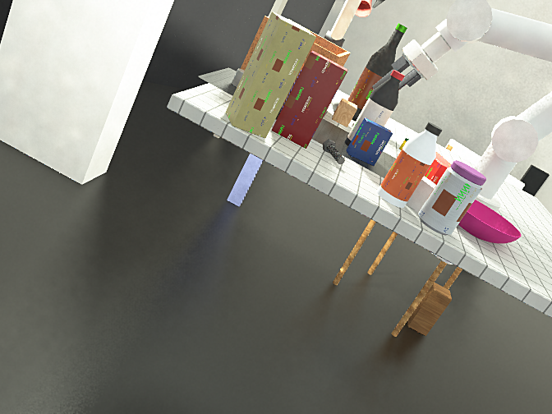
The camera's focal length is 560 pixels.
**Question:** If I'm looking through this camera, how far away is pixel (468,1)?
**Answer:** approximately 1.29 m

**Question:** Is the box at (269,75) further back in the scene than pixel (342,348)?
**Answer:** no

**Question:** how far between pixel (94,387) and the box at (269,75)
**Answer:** approximately 1.03 m

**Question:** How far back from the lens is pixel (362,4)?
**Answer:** approximately 2.16 m

